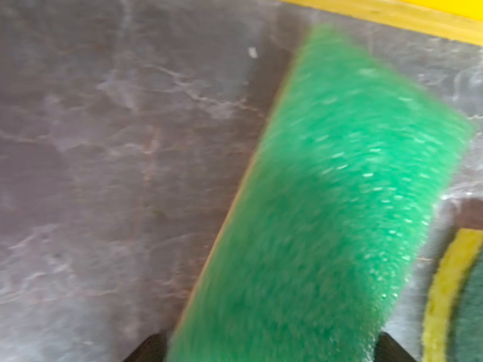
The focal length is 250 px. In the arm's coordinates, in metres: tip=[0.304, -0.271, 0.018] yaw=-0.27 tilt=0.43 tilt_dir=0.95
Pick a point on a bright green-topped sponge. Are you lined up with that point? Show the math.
Bright green-topped sponge: at (329, 201)
Spot straight below the gripper: (261, 334)
Gap right in the image ≈ 0.022 m
Gap up in the image ≈ 0.053 m
Image right, in the arm's axes = (cos(yaw), sin(yaw)) = (cos(-0.27), sin(-0.27)) = (0.964, -0.267)
Image up, in the arm's axes = (-sin(yaw), cos(yaw)) = (0.267, 0.964)
Move = gap right * image right + gap up * image up = 0.022 * (0.964, -0.267) + 0.053 * (0.267, 0.964) = (0.035, 0.045) m
New position = tip + move = (0.304, -0.271) + (0.035, 0.045) = (0.339, -0.226) m
Length of the move = sqrt(0.035^2 + 0.045^2) = 0.057 m
Lined up (within 0.02 m)? 0.057 >= 0.02, so no
